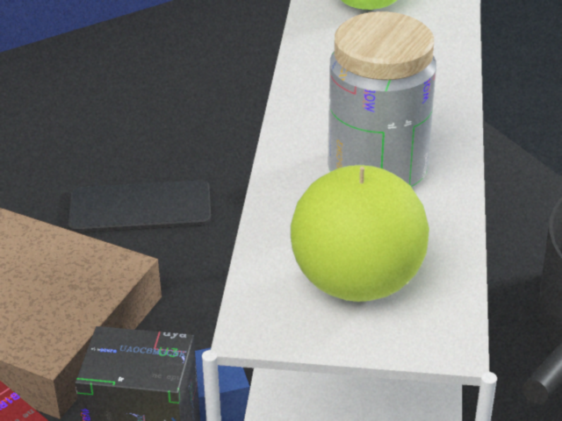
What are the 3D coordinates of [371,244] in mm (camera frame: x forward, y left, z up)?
(666, -51, -19)

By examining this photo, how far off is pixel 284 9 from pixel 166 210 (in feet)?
1.617

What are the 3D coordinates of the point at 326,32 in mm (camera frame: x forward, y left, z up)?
(964, -36, 144)

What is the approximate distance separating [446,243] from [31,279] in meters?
0.559

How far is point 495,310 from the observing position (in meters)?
1.223

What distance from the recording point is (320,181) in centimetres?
69.3

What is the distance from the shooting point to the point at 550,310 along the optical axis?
1162mm

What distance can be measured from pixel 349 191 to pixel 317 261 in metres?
0.044

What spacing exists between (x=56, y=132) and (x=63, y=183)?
10.9cm

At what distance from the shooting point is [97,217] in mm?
1336

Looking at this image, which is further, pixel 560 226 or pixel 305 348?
pixel 560 226

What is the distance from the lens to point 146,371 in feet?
3.012

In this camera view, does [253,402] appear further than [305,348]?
Yes

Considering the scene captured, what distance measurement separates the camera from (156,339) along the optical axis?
0.945 meters

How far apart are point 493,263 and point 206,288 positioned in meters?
0.308

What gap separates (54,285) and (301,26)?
1.274 feet

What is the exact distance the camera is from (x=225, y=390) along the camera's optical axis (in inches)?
41.00

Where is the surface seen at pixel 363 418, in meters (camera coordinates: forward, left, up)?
(0.872, -0.060, -0.152)

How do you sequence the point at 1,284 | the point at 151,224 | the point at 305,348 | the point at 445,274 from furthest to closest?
1. the point at 151,224
2. the point at 1,284
3. the point at 445,274
4. the point at 305,348

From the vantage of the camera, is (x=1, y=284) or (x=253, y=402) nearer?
(x=253, y=402)

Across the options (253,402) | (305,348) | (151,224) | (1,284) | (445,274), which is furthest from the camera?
(151,224)

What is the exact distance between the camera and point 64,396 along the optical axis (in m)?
1.108

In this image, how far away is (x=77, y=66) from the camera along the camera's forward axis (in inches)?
63.11
